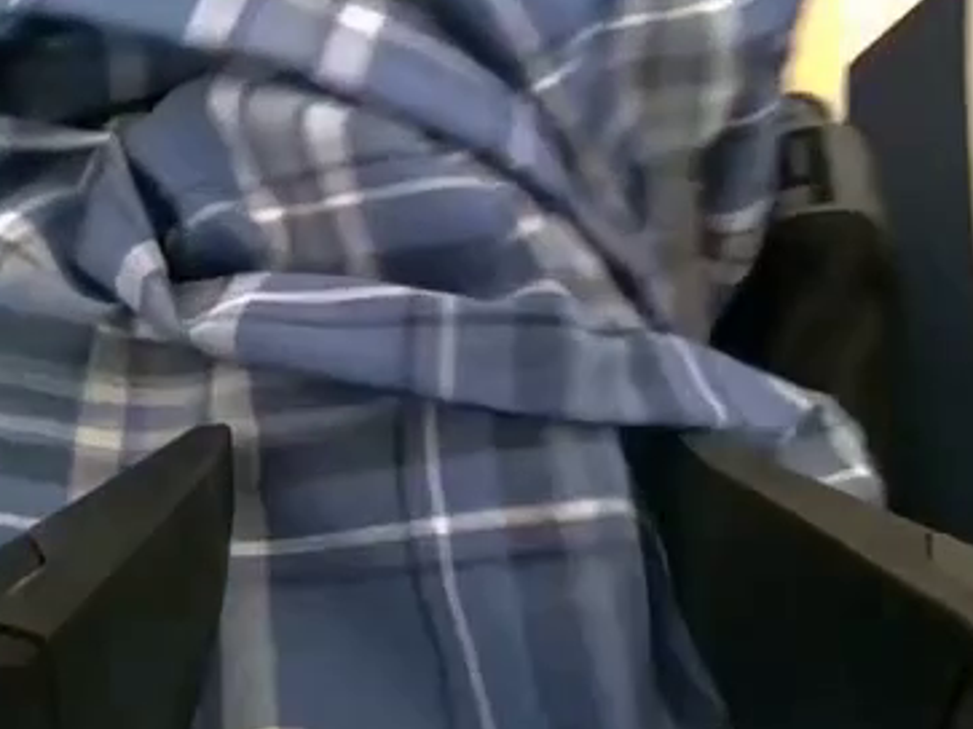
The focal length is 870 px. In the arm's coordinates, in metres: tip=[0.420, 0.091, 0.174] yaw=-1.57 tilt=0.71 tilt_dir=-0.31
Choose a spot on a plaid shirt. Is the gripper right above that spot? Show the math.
Plaid shirt: pixel (312, 330)
Spot straight below the gripper: (449, 477)
Error right in the picture ≈ -0.018 m
Error up in the picture ≈ 0.018 m
Picture right, in the arm's axes = (cos(yaw), sin(yaw)) = (cos(-1.57), sin(-1.57)) = (0.001, -1.000)
Picture up, in the arm's axes = (-sin(yaw), cos(yaw)) = (1.000, 0.001)
Move = error right × picture right + error up × picture up = -0.018 × (0.001, -1.000) + 0.018 × (1.000, 0.001) = (0.018, 0.018) m
New position = tip + move = (0.420, 0.091) + (0.018, 0.018) = (0.438, 0.109) m
Distance to move = √(0.018² + 0.018²) = 0.025 m
Lined up (within 0.02 m)? 0.025 ≥ 0.02, so no
